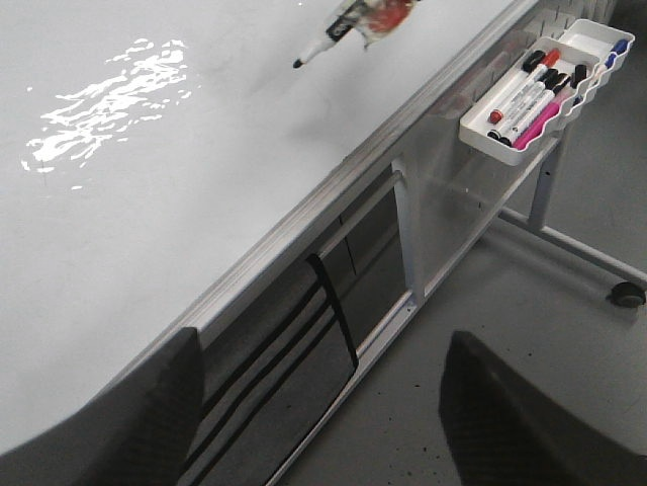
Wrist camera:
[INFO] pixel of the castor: column 629, row 294
